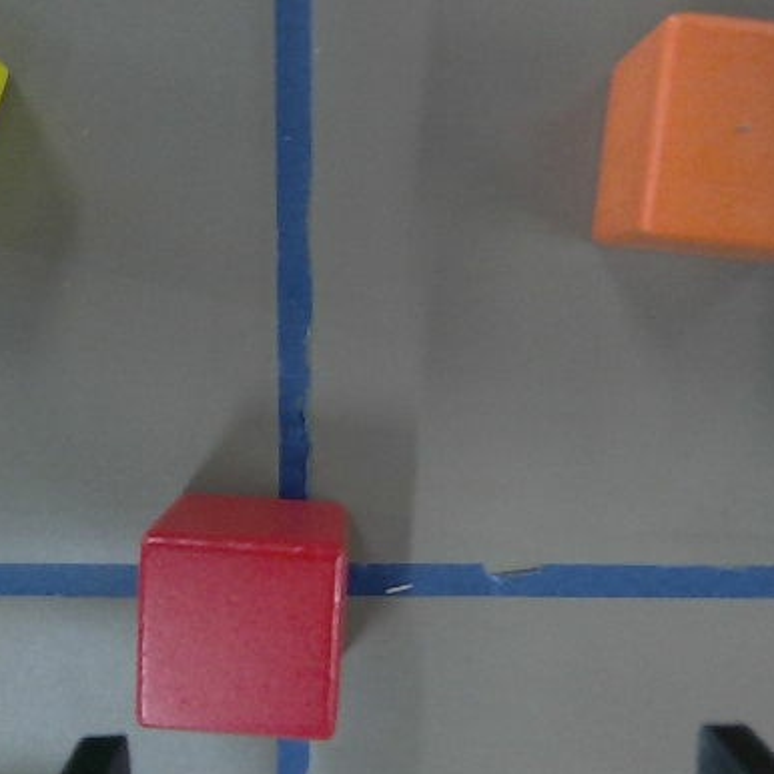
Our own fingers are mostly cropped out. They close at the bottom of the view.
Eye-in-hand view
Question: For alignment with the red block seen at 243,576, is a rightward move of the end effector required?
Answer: No

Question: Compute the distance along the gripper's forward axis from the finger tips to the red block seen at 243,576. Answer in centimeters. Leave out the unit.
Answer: 6.3

